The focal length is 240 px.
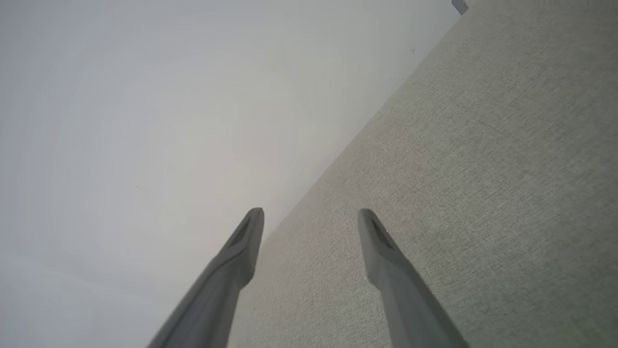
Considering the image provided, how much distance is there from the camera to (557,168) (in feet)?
0.433

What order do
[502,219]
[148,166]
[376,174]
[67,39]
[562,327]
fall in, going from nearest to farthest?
[562,327]
[502,219]
[376,174]
[67,39]
[148,166]

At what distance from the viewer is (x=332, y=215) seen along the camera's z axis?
0.308m

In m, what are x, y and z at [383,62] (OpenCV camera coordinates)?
(0.151, -0.230, 0.488)

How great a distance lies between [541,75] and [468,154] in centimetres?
7.4

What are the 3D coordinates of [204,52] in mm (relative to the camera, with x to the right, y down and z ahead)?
(-203, -239, 462)

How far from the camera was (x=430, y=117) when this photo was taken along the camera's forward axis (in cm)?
24.4

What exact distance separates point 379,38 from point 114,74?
1.714 ft

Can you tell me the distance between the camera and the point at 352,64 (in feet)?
1.603

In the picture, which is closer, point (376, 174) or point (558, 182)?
point (558, 182)

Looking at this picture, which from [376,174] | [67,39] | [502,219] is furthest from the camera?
[67,39]

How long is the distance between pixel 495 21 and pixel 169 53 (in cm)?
51.4

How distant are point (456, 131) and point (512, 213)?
3.51 inches

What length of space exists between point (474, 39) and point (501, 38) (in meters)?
0.039

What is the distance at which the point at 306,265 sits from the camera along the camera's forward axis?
298 millimetres

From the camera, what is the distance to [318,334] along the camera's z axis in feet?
0.738

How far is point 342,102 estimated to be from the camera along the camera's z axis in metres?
0.532

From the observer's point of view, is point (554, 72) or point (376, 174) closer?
point (554, 72)

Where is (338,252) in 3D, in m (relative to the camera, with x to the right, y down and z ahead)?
(0.032, 0.083, 0.258)

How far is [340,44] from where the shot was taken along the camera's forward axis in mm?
467

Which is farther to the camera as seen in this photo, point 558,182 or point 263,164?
point 263,164

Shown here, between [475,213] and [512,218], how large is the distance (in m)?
0.021

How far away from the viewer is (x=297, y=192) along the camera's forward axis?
0.658 meters
